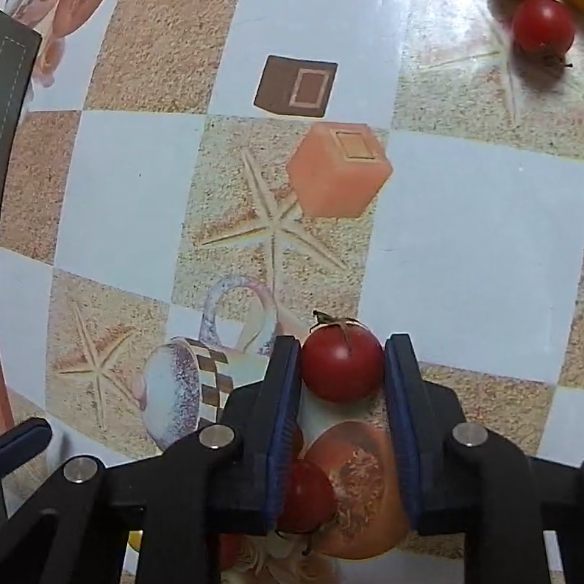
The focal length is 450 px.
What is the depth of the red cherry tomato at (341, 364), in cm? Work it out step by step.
Real size ≈ 2.4 cm
Opposite edges: (332, 403), (353, 318)
Size in pixels = √((353 - 332)² + (403 - 318)²) = 88 px
Depth = focal length · real size / size in pixels = 450 · 2.4 / 88 = 12.3 cm
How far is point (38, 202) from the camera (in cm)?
16.6
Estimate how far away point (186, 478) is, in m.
0.065
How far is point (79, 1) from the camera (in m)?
0.171
